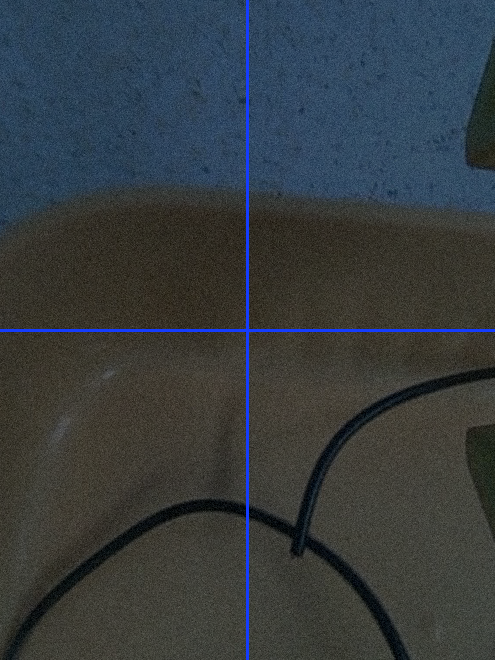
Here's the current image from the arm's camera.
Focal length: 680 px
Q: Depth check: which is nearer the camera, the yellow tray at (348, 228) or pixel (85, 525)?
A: The yellow tray at (348, 228)
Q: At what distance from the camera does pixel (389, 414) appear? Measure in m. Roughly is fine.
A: 0.20 metres
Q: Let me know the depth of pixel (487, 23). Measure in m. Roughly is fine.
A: 0.29 metres
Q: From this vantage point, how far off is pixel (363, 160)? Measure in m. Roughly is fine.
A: 0.25 metres
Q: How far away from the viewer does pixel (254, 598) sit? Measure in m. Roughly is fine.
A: 0.17 metres
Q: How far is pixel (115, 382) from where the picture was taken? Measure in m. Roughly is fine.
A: 0.20 metres
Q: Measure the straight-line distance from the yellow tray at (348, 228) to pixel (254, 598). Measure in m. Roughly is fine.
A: 0.10 metres
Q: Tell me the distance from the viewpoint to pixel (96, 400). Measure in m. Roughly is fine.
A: 0.19 metres
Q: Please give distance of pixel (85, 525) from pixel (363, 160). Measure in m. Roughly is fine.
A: 0.16 metres
